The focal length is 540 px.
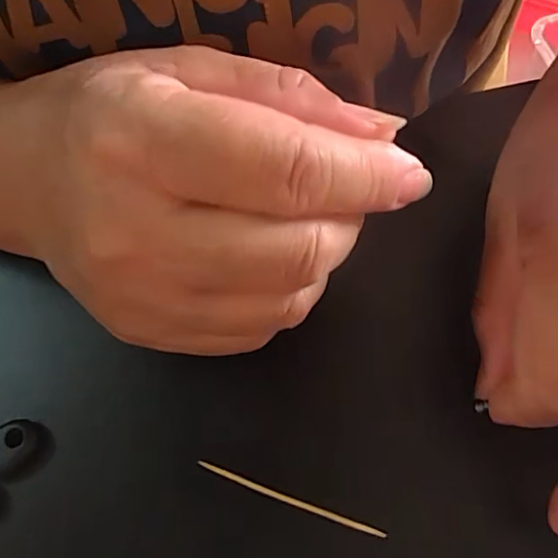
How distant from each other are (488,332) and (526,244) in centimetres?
3.6

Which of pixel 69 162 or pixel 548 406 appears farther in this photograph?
pixel 548 406

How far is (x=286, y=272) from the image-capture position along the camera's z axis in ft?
0.42

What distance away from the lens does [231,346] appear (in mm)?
154

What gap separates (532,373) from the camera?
0.14 m

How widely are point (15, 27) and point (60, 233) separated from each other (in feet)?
0.22

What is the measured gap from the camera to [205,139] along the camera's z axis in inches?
4.42

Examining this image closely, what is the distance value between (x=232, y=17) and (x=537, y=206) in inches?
4.02

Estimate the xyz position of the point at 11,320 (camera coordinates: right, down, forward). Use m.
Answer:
(-0.384, 0.060, 0.769)

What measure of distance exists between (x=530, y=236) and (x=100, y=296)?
11.1cm

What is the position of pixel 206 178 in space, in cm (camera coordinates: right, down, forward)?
(-1.5, -2.1, 11.5)

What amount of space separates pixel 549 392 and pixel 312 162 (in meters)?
0.08

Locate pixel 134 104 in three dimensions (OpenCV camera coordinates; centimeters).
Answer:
(-3.0, -3.6, 11.4)

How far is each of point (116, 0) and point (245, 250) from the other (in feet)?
0.30

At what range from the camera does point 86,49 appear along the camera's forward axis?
0.535 ft

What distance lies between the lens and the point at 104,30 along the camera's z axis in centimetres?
16.0

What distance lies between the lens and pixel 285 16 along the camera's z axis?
0.538ft

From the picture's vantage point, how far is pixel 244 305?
5.32 inches

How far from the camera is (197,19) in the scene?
16.1 centimetres

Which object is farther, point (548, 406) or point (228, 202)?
point (548, 406)
